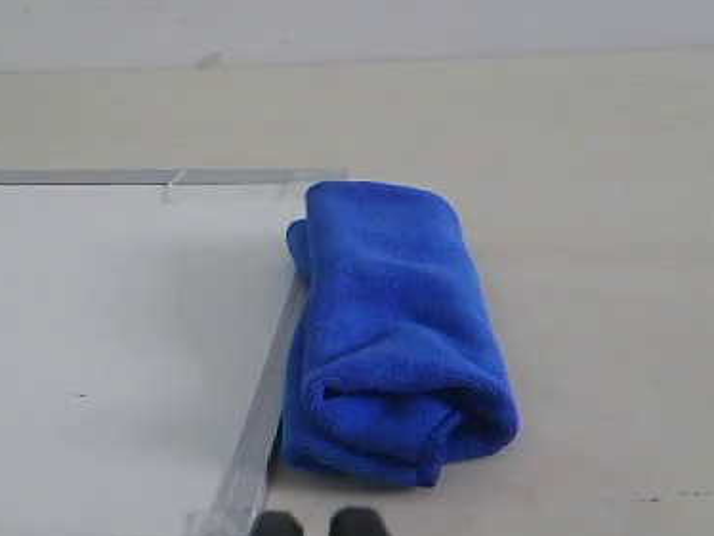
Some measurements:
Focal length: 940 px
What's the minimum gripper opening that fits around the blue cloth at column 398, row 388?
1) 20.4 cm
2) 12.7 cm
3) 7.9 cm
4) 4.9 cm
3
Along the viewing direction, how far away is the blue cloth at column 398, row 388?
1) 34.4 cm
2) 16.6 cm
1
